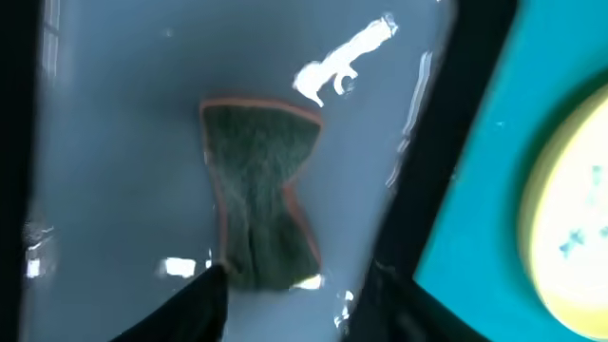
gripper approach offset of the green sponge at (256, 205): 5 cm
lateral gap from the jaws to the green sponge at (256, 205): left 2 cm
